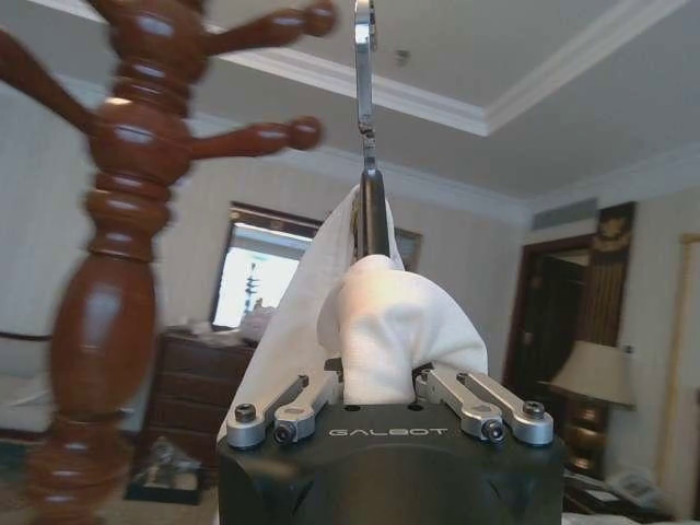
### What's the depth of the spot at (640,241) in this frame? A rough figure will do.
264 centimetres

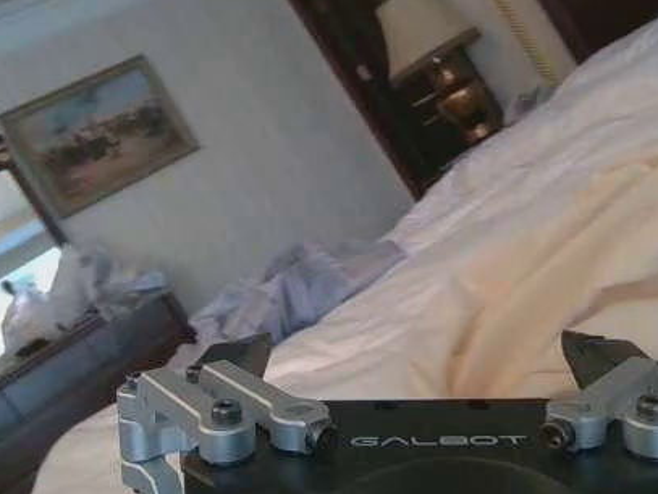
### What's the depth of the spot at (345,113) in this frame? A rough figure will do.
392 centimetres

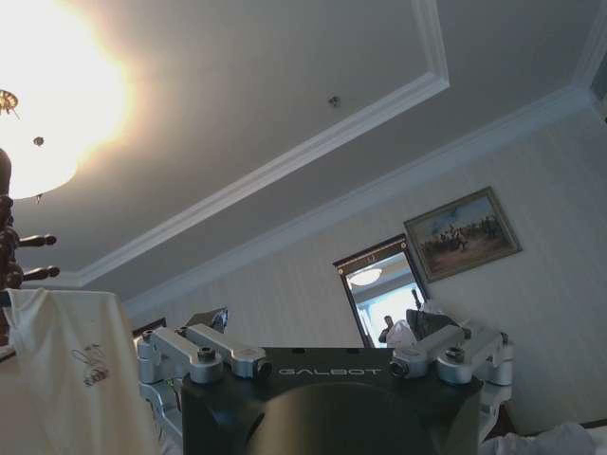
### What's the depth of the clothes located at (57,380) in this frame? A rough figure will do.
69 centimetres

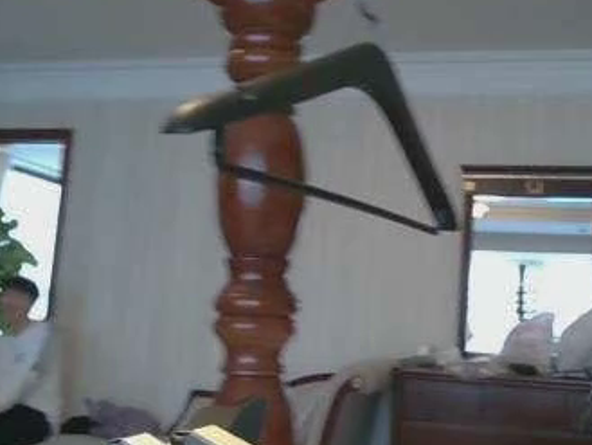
### What's the depth of the spot at (193,22) in this frame? A rough figure will do.
366 centimetres

